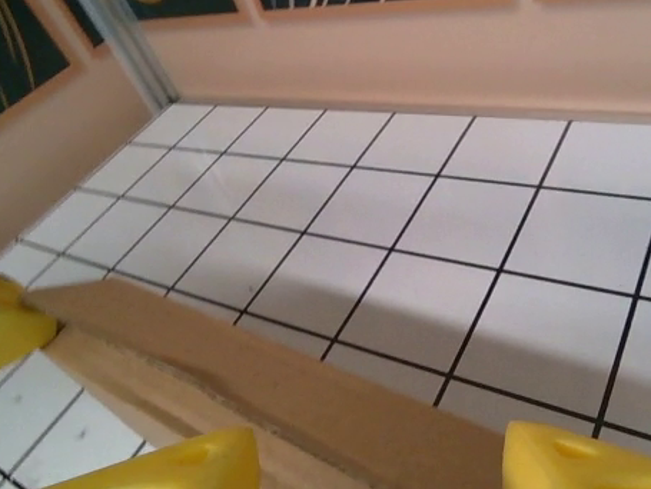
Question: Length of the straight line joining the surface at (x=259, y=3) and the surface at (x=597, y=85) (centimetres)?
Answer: 41.1

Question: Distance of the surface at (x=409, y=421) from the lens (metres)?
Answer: 0.201

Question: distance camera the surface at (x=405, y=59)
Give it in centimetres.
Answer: 63.9

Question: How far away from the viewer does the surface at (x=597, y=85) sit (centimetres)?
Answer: 53.2

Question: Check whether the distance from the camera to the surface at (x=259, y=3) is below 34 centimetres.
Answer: No.

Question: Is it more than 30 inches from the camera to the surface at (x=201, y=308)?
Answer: No.

